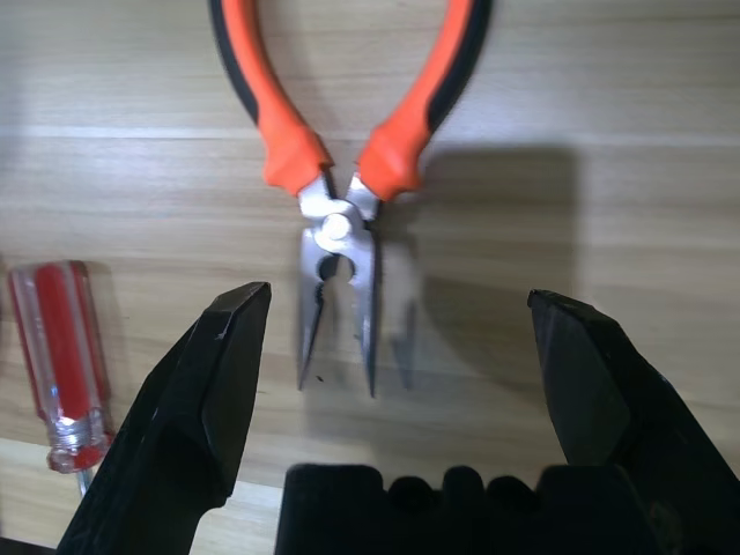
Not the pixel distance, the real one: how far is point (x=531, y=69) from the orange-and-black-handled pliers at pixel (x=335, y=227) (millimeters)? 80
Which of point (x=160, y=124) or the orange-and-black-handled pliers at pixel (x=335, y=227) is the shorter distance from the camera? orange-and-black-handled pliers at pixel (x=335, y=227)
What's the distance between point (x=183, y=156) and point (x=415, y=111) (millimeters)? 92
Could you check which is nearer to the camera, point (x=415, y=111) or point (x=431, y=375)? point (x=415, y=111)
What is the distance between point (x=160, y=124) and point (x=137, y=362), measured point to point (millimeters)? 98
